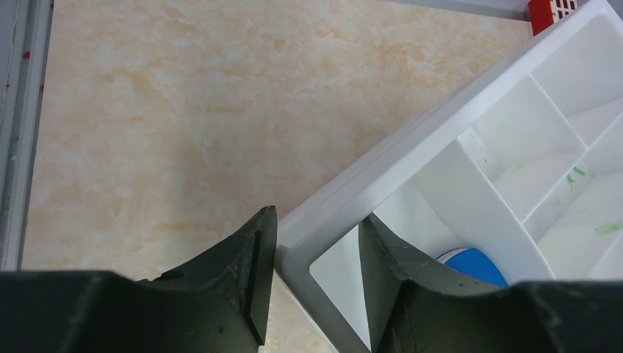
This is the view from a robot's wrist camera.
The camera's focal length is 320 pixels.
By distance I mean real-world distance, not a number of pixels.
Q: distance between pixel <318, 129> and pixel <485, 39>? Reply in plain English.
The Euclidean distance from pixel <318, 129> to pixel <485, 39> measures 0.325m.

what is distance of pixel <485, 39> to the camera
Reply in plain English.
From the lens, pixel <485, 39> is about 0.502m away.

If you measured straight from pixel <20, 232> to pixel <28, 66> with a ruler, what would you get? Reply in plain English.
Between pixel <20, 232> and pixel <28, 66>, the distance is 0.194m.

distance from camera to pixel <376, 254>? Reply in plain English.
The camera depth at pixel <376, 254> is 0.102m.

